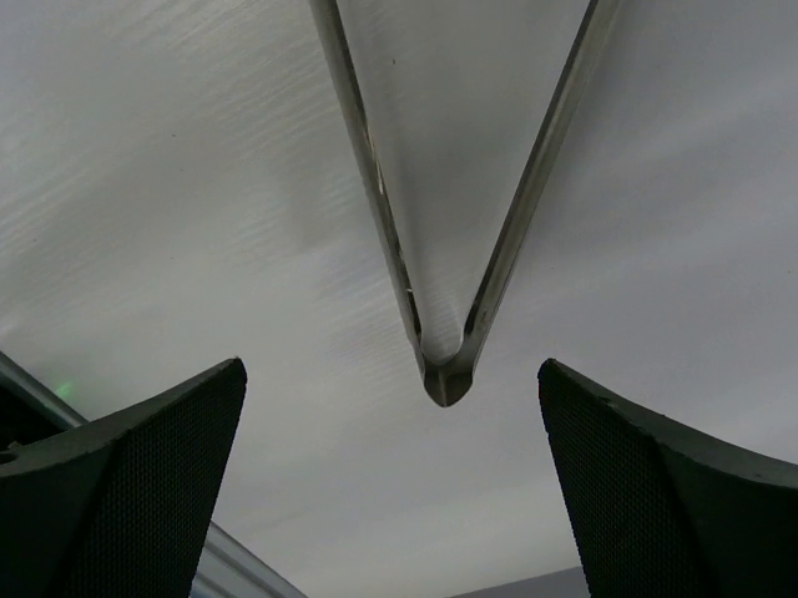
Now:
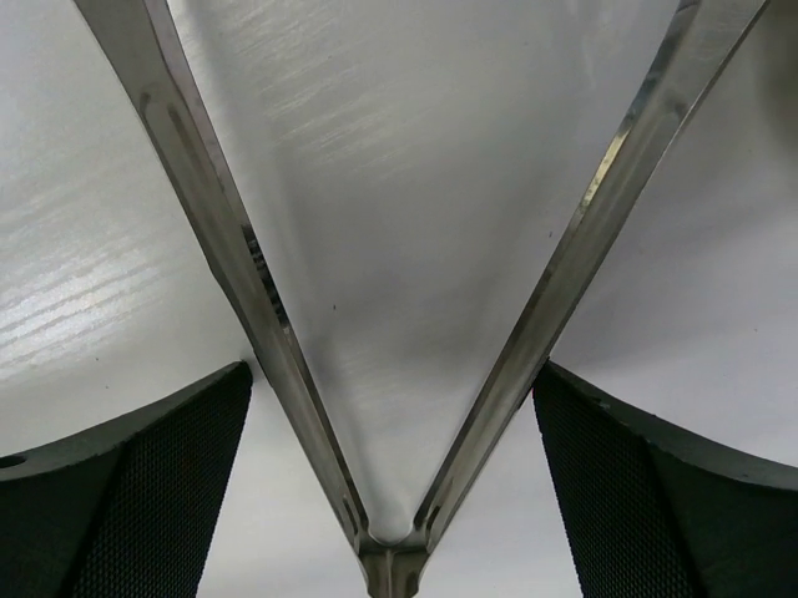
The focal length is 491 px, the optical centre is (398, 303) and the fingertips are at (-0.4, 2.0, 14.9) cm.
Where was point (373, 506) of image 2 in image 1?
[426, 314]
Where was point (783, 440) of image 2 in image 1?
out of view
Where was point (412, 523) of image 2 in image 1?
[462, 334]
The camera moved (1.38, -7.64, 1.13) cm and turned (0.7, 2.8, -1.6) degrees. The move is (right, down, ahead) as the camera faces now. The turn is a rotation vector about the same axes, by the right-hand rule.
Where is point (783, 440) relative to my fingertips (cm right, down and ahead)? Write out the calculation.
In image 1: out of view, so can't triangulate
Estimated depth ≈ 16.6 cm
Right of the camera ≈ 13.2 cm
Down from the camera ≈ 4.7 cm
From the fingertips = (right, down, depth) - fingertips = (13.2, 4.7, 16.6) - (-0.4, 2.0, 14.9) = (13.6, 2.7, 1.7) cm
Between the fingers? no
